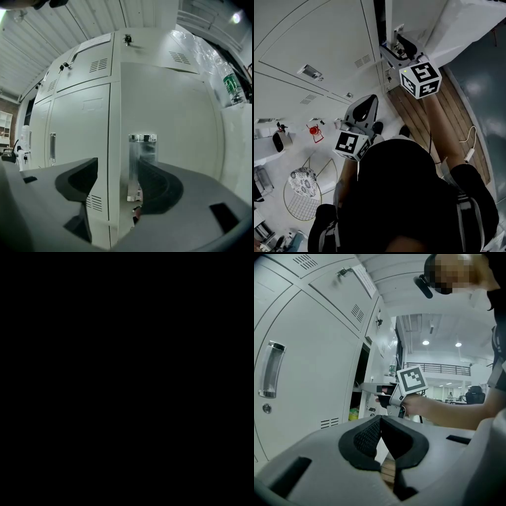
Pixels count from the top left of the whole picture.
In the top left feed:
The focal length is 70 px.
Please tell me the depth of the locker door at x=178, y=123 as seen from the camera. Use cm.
The locker door at x=178, y=123 sits about 15.1 cm away.
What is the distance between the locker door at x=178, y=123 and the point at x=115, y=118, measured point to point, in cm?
It's about 14.4 cm.
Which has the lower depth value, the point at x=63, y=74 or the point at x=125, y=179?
The point at x=125, y=179 is closest.
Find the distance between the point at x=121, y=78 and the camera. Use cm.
Roughly 18.9 cm from the viewpoint.
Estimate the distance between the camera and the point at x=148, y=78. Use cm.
The point at x=148, y=78 sits about 17.6 cm away.
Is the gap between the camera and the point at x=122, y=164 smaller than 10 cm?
no
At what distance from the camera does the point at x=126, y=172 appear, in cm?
Looks like 15.1 cm.
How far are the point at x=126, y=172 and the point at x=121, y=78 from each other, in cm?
About 24.4 cm apart.
